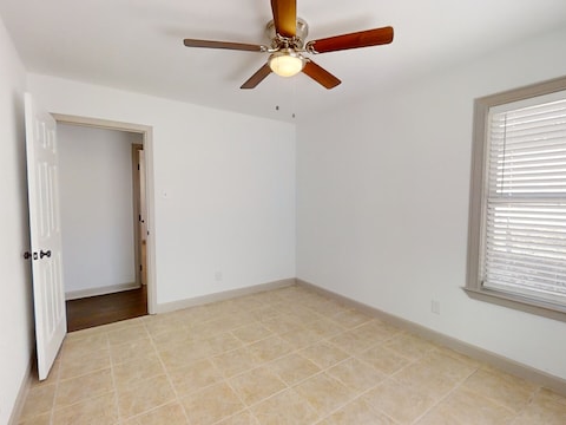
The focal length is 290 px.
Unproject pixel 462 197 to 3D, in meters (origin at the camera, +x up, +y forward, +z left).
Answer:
(0.12, 2.41, -1.50)

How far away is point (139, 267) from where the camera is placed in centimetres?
414

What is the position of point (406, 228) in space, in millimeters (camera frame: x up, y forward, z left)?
(-157, 2829, -1211)

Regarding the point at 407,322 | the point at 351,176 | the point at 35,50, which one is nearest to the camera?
the point at 35,50

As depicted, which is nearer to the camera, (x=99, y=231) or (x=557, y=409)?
(x=557, y=409)

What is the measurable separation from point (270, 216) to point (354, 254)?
1.29m

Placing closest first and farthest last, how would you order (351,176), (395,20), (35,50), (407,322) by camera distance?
(395,20) → (35,50) → (407,322) → (351,176)

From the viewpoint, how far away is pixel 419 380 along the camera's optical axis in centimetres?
208

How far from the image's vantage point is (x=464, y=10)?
66.2 inches

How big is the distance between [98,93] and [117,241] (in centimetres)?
205

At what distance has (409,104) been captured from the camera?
2.74m

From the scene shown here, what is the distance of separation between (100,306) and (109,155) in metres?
1.96

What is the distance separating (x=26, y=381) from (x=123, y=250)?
2.26 m

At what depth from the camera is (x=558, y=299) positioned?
6.46ft

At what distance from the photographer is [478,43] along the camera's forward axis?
2034mm

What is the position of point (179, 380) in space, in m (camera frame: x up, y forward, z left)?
(-1.21, 2.05, 0.75)

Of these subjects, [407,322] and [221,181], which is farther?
[221,181]

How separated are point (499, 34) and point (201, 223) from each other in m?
3.18

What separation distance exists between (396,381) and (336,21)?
246cm

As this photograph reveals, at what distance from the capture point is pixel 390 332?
280cm

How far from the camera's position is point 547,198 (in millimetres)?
1996

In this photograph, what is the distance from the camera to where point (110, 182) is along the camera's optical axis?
3891 mm

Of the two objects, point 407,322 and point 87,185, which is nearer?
point 407,322
